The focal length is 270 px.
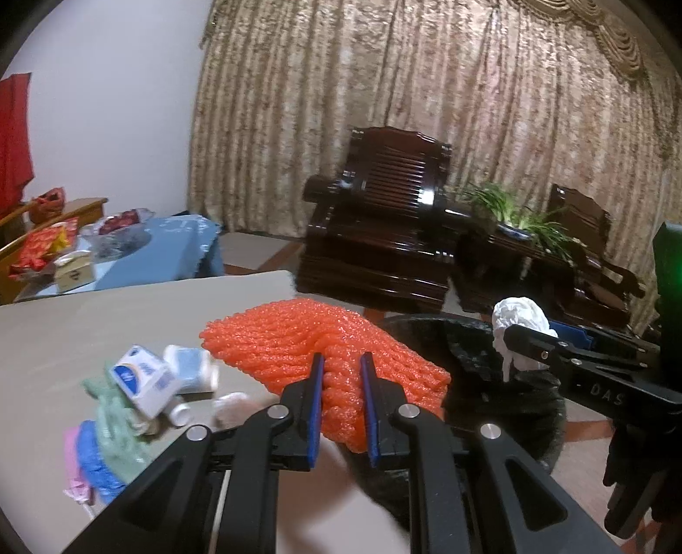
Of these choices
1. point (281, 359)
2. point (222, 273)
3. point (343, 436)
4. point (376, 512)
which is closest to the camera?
point (343, 436)

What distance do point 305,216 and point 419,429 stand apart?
220.6 cm

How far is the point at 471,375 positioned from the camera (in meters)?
0.415

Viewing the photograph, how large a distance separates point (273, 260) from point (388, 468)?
180.8 cm

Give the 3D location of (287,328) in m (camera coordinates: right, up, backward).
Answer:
(-0.030, -0.029, -0.147)

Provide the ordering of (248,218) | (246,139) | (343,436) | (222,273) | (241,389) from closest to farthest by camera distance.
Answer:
(343,436) < (241,389) < (222,273) < (246,139) < (248,218)

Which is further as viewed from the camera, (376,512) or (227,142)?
(227,142)

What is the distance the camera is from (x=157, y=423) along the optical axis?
210 millimetres

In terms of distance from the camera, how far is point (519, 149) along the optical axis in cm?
151.5

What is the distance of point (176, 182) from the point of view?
2.020 meters

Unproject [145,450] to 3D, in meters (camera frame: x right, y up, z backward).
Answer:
(-0.207, -0.178, -0.179)

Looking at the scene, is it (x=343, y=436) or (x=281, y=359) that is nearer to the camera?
(x=343, y=436)

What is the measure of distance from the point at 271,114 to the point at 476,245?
183.8 cm

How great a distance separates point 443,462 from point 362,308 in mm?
1367

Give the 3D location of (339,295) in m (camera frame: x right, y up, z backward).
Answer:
(-0.008, -0.101, -1.475)

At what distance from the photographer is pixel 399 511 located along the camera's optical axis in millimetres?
178

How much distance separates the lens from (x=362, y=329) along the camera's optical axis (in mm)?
155

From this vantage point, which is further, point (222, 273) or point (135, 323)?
point (222, 273)

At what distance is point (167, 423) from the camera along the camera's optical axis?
226 mm

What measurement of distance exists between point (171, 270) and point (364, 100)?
5.856 feet

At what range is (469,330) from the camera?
0.427 meters

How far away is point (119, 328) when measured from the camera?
34.1 cm

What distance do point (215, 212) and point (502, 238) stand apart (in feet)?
7.570
